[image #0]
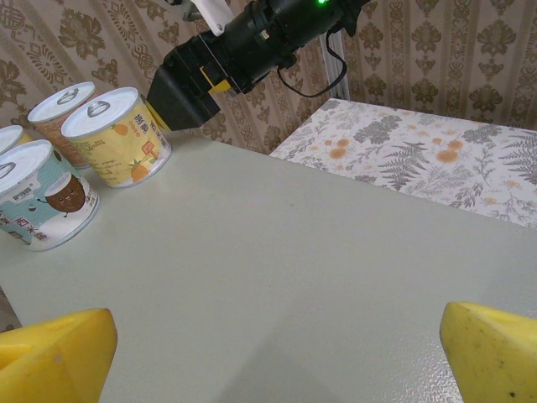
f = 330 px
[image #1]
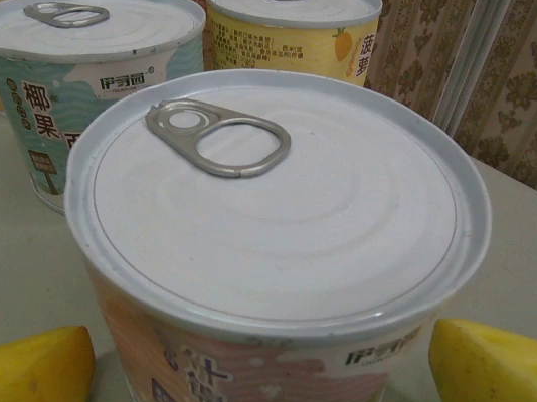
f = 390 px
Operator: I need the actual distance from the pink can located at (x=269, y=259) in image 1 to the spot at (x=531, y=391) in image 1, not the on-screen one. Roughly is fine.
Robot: 5 cm
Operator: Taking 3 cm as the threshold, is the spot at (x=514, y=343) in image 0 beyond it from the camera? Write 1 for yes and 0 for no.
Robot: 1
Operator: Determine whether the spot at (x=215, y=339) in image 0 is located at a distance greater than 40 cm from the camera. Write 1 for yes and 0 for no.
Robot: 0
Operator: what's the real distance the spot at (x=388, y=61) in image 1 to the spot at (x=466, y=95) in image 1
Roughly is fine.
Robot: 26 cm
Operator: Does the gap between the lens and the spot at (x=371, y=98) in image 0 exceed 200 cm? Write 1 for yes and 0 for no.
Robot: 0
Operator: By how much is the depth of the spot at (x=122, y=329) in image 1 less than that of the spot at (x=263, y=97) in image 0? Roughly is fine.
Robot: 76 cm
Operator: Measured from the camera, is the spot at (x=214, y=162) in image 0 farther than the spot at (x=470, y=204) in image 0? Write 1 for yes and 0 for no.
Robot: 0
